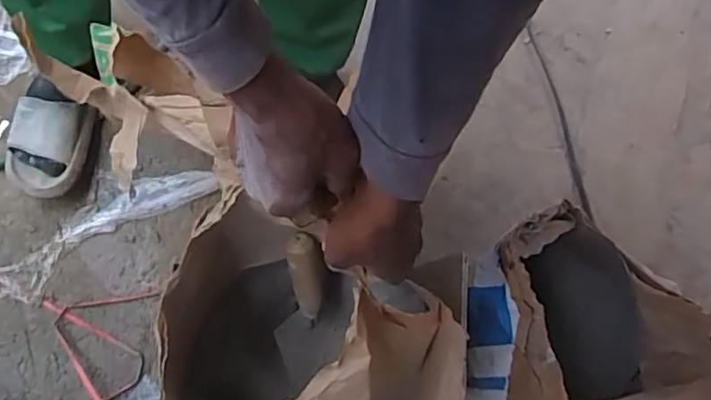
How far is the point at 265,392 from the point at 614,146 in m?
0.76

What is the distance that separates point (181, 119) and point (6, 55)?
603 millimetres

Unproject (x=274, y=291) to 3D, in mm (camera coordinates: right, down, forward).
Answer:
(-108, 120, 738)

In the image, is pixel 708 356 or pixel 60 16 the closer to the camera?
pixel 708 356

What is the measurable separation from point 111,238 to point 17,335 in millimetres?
204

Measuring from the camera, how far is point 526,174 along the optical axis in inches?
41.52

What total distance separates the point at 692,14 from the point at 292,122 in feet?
3.58

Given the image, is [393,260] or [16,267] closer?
[393,260]

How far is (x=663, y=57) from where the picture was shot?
115.7 centimetres

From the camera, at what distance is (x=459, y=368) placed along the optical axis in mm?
618

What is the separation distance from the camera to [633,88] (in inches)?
44.48

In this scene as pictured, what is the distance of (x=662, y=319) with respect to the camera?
67.7 centimetres

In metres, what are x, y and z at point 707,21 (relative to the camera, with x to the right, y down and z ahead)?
(0.656, -0.333, 1.183)

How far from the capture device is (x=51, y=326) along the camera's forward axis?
839 millimetres

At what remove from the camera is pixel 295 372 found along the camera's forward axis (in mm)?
779

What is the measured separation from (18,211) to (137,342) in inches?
11.34

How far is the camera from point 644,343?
2.588ft

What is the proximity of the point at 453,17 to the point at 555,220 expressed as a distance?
1.909 feet

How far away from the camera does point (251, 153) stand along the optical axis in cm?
41.3

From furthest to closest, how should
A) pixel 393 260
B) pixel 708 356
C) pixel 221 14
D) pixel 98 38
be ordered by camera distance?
pixel 708 356
pixel 98 38
pixel 393 260
pixel 221 14

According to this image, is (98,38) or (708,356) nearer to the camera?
(98,38)

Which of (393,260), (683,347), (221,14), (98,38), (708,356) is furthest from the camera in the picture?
(683,347)

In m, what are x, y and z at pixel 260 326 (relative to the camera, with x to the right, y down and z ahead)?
(-0.127, 0.167, 0.745)
